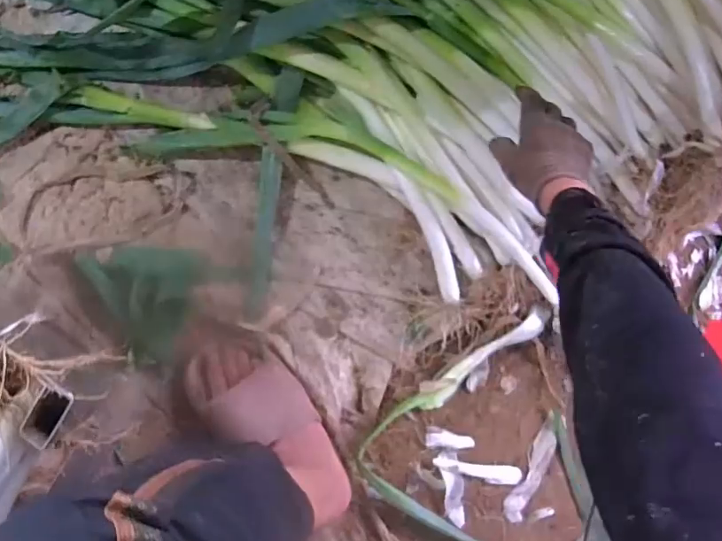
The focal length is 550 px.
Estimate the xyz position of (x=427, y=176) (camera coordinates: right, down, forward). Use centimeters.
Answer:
(7.8, -11.0, 62.4)

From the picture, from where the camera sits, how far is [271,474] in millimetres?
415

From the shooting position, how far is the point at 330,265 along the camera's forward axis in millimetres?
650

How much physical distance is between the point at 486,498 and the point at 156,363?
1.549 ft

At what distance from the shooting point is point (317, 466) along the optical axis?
57.9 centimetres

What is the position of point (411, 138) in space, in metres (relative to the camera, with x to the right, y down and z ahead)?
(0.060, -0.151, 0.611)

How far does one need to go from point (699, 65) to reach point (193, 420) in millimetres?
712

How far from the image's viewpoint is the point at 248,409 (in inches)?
22.37

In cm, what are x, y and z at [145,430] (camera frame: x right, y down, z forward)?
(-25.2, 18.5, 58.1)

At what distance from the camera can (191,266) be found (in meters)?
0.633

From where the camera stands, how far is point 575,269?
39.4 cm

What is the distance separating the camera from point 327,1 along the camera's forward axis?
0.518 meters

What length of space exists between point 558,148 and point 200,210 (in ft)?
1.347

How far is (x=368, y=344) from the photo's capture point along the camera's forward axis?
651mm

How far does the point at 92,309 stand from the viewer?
598 millimetres
